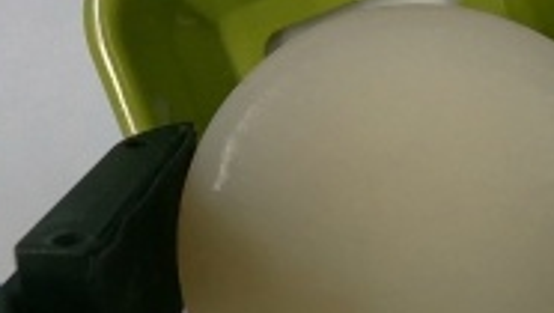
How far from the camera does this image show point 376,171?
7.6 centimetres

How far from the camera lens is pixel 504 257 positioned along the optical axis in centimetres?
7.4

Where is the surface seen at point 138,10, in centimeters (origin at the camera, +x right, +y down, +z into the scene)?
(-2.5, -2.7, 12.2)

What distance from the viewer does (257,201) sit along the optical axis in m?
0.079

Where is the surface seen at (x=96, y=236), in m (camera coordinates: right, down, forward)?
(-0.019, 0.008, 0.071)

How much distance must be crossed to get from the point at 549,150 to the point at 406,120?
17 mm

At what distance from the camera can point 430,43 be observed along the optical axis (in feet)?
0.247

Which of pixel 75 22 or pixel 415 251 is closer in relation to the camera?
pixel 415 251

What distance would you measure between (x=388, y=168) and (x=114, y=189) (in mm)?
33

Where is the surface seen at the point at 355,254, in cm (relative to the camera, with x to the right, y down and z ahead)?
(1.0, 1.2, 7.7)

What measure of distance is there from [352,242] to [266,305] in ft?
0.043

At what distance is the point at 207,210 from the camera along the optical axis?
8.1cm

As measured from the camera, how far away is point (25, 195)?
15.9cm

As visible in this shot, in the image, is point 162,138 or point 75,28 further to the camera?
point 75,28

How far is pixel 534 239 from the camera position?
0.074m

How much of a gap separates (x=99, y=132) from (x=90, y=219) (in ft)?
0.273

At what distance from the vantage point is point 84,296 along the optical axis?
0.227 ft

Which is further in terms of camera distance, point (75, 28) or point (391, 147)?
point (75, 28)

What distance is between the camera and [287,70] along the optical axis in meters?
0.078

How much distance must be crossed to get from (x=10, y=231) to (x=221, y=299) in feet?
0.317

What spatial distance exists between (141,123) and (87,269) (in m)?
0.052
